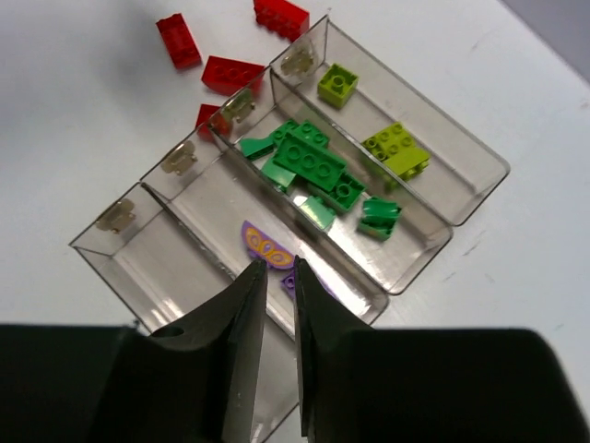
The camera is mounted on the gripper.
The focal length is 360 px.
Quick one: the red lego at (x=177, y=37) narrower than 1 centimeter?
No
Going from the red lego at (x=177, y=37) to the glossy red brick at (x=226, y=76), what are the camera-frame left/right, up/down and forward/back distances?
Right: 5.8 centimeters, down: 5.0 centimeters, back: 1.3 centimeters
